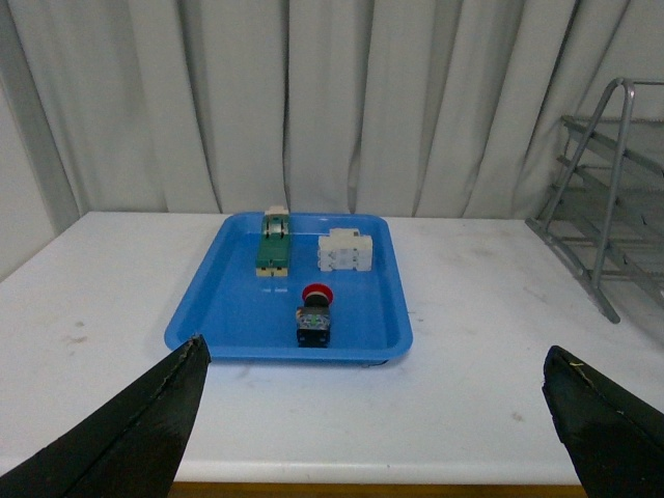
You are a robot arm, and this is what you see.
Starting from the centre of the picture, which direction leads away from the blue tray near (209,312), left or right? -> right
To move the blue tray near (209,312) away from the middle of the image, do I slide it right or left? -> left
